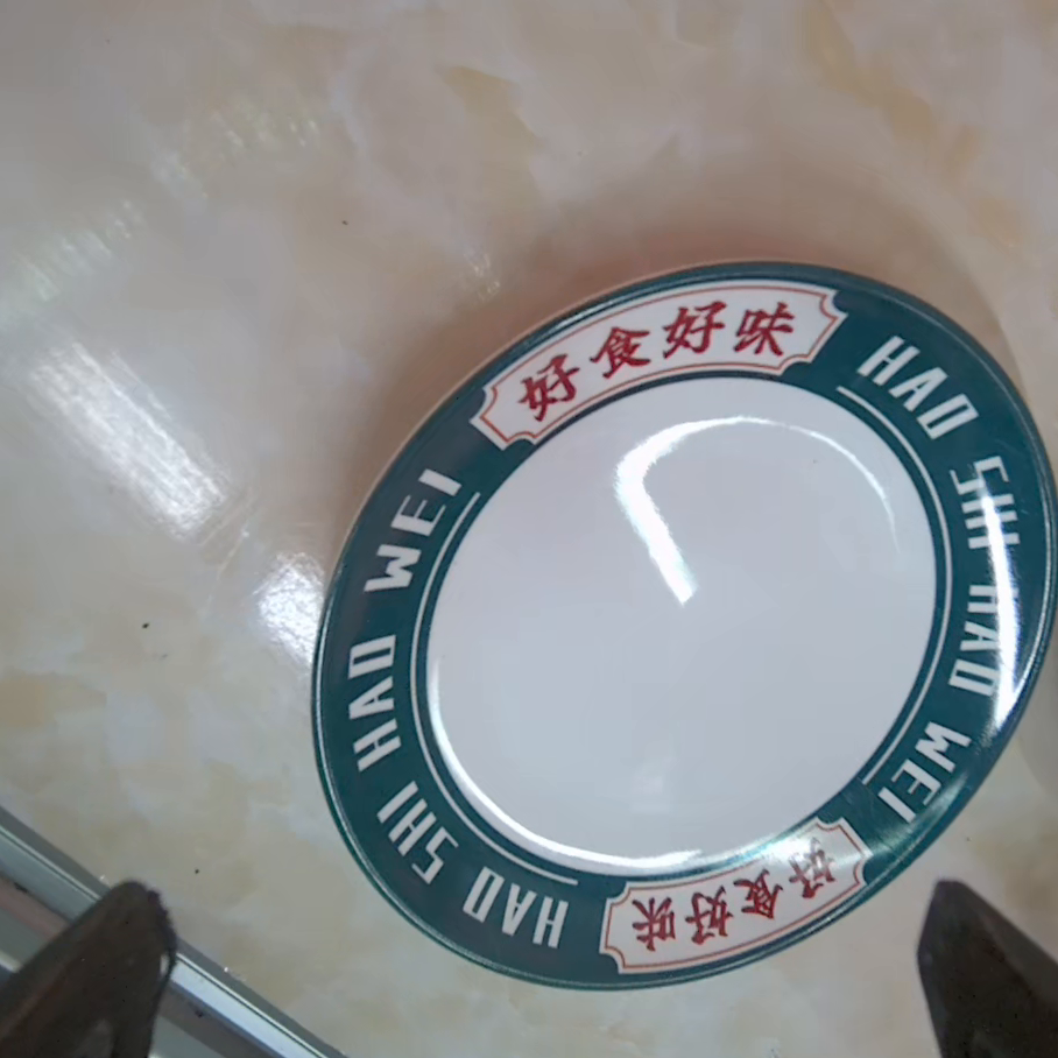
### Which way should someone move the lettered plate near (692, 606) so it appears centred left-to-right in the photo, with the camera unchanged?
Left.

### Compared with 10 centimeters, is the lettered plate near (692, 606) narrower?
Nope.

